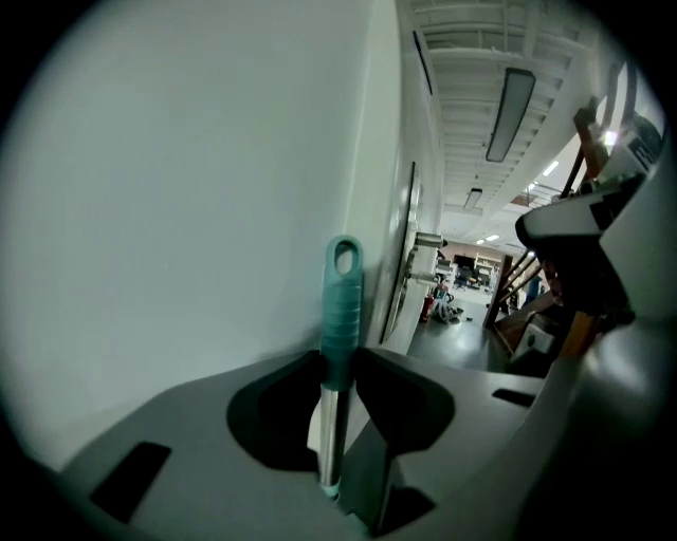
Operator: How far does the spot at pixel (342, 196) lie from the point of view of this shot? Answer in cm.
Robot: Its depth is about 9.5 centimetres.
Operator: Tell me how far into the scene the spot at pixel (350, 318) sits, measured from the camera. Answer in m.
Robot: Looks like 0.097 metres.
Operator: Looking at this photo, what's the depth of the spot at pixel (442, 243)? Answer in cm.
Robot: The camera is 23.7 centimetres from the spot at pixel (442, 243).
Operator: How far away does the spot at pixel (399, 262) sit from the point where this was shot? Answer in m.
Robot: Somewhere near 0.257 metres.
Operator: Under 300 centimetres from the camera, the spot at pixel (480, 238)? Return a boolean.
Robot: False
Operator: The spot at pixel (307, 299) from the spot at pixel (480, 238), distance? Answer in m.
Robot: Roughly 7.667 metres.
